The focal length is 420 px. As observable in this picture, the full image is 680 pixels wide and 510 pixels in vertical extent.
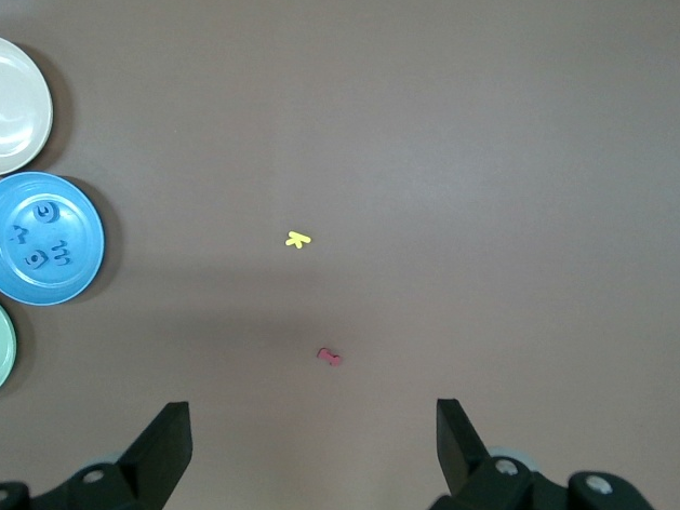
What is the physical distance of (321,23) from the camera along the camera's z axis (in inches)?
23.36

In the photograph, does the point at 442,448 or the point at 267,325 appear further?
the point at 267,325

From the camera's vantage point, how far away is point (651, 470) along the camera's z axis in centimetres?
64.3

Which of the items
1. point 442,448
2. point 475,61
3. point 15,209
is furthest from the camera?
point 15,209

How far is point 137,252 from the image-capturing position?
2.088 ft

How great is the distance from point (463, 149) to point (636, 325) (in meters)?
0.372

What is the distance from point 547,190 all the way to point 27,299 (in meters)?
0.790

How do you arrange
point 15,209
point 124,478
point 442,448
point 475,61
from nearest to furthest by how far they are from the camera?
point 124,478
point 442,448
point 475,61
point 15,209

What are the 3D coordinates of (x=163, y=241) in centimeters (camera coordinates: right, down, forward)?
(-26.7, -2.0, 63.3)

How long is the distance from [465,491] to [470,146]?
0.572 meters

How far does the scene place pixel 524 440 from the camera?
645mm

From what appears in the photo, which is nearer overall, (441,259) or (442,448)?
(442,448)

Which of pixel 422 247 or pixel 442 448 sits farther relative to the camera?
pixel 422 247

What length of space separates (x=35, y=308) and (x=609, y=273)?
2.892ft

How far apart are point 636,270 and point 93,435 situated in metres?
0.882

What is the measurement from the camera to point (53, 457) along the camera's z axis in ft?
2.223

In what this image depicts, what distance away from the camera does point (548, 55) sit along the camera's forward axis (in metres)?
0.586

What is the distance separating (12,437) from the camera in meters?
0.676

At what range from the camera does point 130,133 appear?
0.619 metres

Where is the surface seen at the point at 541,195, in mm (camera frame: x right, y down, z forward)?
(293, -87, 607)

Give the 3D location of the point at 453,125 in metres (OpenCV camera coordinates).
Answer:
(0.164, -0.186, 0.601)

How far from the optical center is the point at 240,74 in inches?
23.80
